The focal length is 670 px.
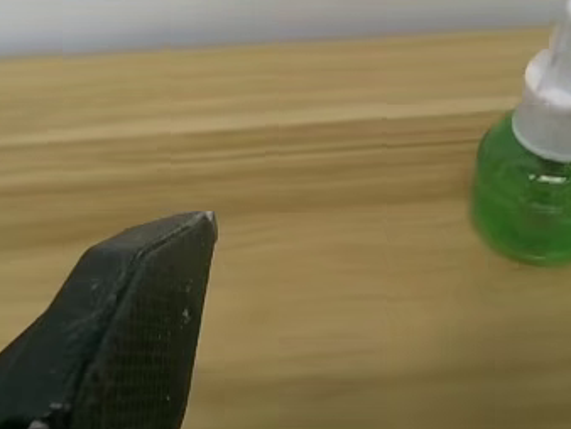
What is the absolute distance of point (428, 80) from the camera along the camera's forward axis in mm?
250

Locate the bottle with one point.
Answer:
(549, 142)

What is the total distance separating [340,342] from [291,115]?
0.327 feet

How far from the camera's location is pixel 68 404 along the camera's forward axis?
0.06m

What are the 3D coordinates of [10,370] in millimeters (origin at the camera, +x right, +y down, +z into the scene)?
(-25, 14, 67)

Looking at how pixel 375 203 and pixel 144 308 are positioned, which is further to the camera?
pixel 375 203

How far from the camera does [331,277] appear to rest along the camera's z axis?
0.19 m

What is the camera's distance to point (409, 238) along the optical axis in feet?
0.65

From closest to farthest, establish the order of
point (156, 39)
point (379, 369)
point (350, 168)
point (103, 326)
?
point (103, 326)
point (379, 369)
point (350, 168)
point (156, 39)

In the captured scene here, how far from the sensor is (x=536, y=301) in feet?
0.57

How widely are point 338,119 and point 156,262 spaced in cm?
16.7

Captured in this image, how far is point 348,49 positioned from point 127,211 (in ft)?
0.36

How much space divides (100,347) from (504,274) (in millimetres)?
140

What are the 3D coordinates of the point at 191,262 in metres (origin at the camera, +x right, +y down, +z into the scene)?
(-0.012, 0.006, 0.093)

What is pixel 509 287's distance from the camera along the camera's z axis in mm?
179

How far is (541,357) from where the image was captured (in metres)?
0.16

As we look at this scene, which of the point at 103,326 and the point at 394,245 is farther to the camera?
the point at 394,245

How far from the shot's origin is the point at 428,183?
212 mm
